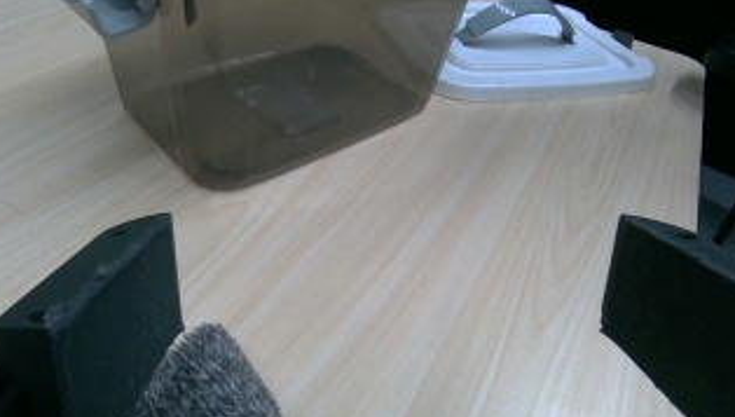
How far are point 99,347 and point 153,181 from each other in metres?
0.237

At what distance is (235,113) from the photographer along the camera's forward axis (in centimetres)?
25.5

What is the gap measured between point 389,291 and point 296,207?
75mm

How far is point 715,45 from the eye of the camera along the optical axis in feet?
1.397

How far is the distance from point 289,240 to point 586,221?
18.2 centimetres

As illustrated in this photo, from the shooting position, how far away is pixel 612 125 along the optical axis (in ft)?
1.342

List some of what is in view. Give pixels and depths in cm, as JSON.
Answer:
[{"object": "cloth", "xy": [195, 415], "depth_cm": 16.2}]

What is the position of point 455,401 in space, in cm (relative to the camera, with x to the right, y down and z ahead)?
(3.7, 8.1, 21.6)

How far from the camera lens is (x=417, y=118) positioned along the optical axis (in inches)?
14.81

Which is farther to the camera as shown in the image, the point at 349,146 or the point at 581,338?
the point at 349,146

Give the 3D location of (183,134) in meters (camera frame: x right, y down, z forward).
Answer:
(-0.097, -0.039, 0.264)

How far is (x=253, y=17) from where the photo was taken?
22.3 centimetres

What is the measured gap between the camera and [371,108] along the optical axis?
0.328 metres

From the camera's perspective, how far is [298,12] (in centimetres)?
23.7

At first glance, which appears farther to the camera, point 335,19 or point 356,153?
point 356,153

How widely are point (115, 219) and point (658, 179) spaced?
35.2cm

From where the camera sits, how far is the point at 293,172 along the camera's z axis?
310 mm

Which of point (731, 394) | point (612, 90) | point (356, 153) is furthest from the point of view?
point (612, 90)
